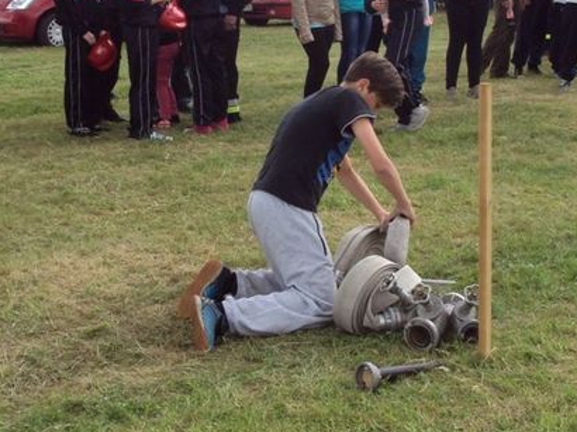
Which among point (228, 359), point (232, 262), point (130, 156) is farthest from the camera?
point (130, 156)

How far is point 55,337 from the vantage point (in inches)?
192

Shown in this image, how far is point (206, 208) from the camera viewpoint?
6.92m

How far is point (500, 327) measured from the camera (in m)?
4.81

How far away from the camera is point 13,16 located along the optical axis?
16491 millimetres

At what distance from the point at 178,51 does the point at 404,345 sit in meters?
5.59

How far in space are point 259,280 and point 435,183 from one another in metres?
2.61

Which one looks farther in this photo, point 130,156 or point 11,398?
point 130,156

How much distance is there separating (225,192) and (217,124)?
2184 millimetres

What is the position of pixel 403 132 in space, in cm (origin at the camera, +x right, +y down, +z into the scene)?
(96, -69, 927)

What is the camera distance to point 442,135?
9.10m

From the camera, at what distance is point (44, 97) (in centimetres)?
1141

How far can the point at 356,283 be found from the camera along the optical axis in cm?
471

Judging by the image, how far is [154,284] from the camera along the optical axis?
219 inches

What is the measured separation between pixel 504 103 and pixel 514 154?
2.51 metres

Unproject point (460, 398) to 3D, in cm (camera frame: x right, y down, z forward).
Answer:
(63, 67, 409)

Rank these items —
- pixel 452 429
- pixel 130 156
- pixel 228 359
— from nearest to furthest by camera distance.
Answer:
pixel 452 429 < pixel 228 359 < pixel 130 156

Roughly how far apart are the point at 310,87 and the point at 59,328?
527 cm

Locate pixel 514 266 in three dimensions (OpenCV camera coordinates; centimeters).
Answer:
(114, 26, 565)

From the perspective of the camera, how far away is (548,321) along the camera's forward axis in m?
4.85

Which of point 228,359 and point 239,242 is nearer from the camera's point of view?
point 228,359

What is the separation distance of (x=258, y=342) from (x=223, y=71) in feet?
16.3

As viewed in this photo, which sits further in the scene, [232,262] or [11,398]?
[232,262]
